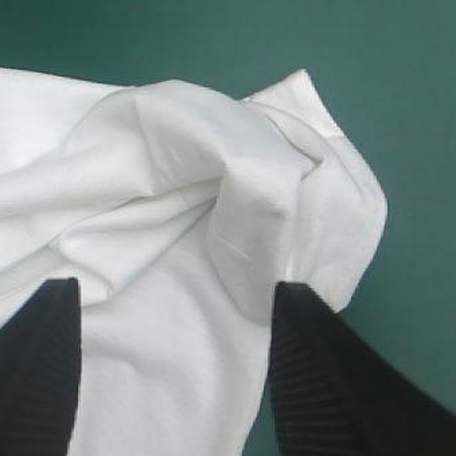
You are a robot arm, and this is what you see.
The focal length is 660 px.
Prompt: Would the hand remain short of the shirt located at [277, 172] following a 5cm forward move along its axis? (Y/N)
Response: Y

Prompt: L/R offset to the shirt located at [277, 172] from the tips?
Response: 3cm right

